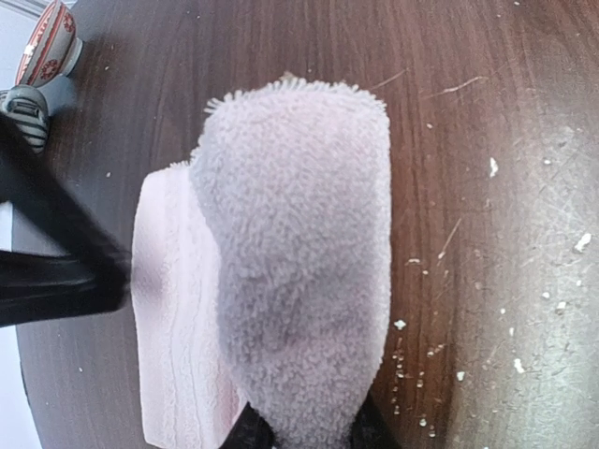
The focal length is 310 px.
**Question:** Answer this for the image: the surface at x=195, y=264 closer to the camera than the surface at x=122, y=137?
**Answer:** yes

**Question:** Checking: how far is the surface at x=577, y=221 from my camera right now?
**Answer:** Looks like 7.8cm.

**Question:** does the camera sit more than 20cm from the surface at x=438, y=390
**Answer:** no

